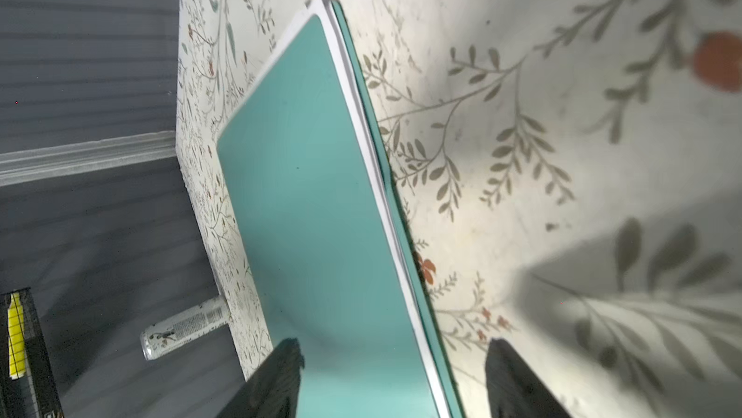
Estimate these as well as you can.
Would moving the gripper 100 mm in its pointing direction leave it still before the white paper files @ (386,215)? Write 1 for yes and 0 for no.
0
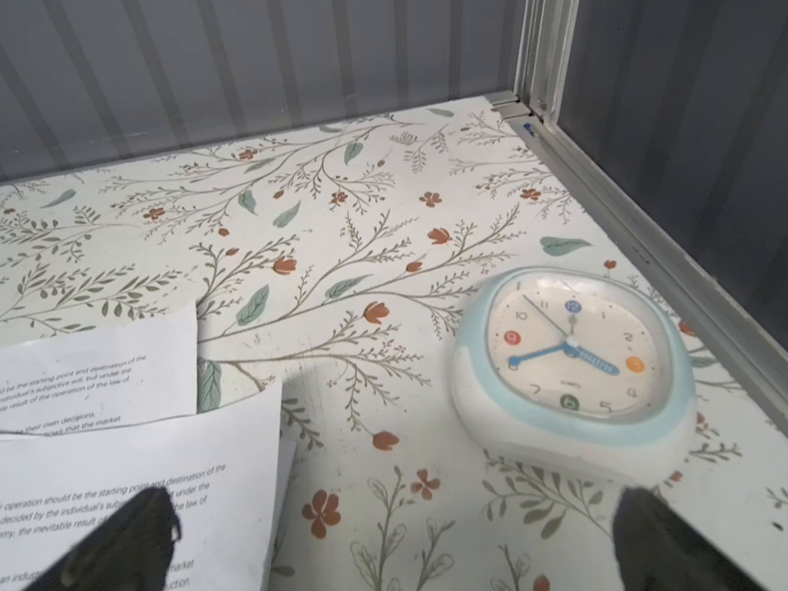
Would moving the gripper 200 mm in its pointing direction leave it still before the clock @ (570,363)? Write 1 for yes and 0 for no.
0
